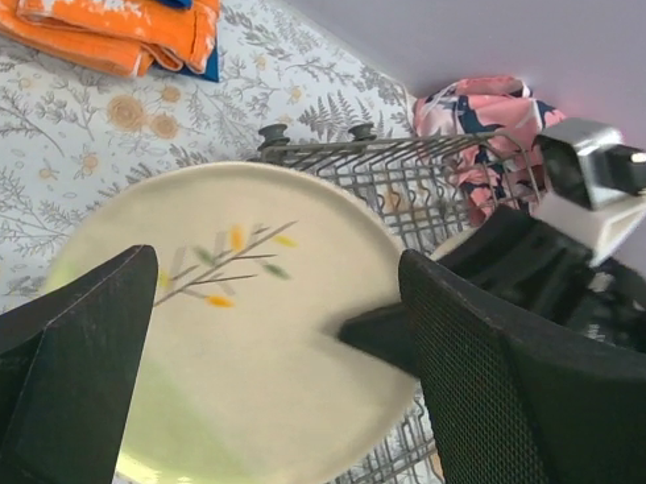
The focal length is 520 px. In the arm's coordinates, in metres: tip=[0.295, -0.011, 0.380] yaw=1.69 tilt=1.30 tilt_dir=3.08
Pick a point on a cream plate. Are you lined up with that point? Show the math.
Cream plate: at (255, 408)
Spot straight below the gripper: (51, 346)
Offset right in the picture ≈ 0.081 m
Offset up in the picture ≈ -0.044 m
Picture right, in the arm's axes = (cos(yaw), sin(yaw)) = (cos(1.69), sin(1.69)) = (-0.119, 0.993)
Picture up, in the arm's axes = (-sin(yaw), cos(yaw)) = (-0.993, -0.119)
Move = offset right × picture right + offset up × picture up = 0.081 × (-0.119, 0.993) + (-0.044) × (-0.993, -0.119) = (0.034, 0.086) m
Target = tip + move = (0.295, -0.011) + (0.034, 0.086) = (0.329, 0.075) m
Length of the move = √(0.034² + 0.086²) = 0.092 m
Lined up (within 0.02 m)? 0.092 ≥ 0.02, so no
